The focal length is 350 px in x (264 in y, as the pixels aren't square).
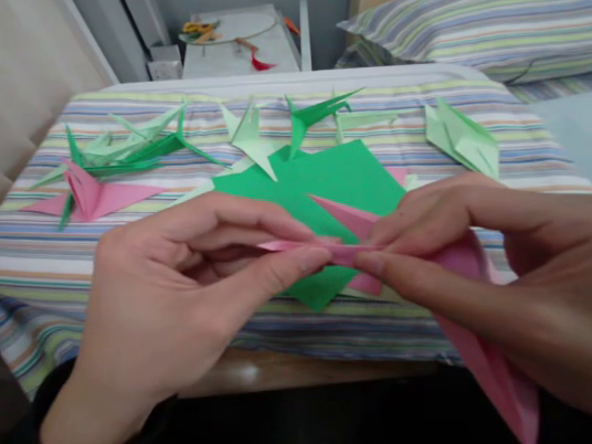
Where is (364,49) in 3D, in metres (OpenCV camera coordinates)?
(0.180, -0.615, 0.901)

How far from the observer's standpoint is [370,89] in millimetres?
397

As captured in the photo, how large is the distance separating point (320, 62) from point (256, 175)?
1.101 metres

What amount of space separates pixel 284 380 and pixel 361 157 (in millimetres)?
363

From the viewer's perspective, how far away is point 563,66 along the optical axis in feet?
2.214

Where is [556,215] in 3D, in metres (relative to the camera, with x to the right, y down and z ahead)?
(0.079, -0.004, 0.124)

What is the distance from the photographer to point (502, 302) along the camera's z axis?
127 millimetres

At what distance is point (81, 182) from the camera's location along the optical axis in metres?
0.267

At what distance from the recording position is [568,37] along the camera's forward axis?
2.071 feet

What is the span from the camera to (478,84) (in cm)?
38.8

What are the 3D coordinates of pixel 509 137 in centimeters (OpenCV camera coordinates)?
(18.6, -10.4, 33.6)

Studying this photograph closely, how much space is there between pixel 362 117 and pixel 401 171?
0.080m

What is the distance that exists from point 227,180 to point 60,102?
30.7 centimetres

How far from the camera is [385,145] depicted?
34.0 centimetres

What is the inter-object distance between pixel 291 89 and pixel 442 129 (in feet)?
0.585

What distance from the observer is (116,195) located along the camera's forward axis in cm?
28.9

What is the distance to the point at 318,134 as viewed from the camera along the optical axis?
0.348 metres
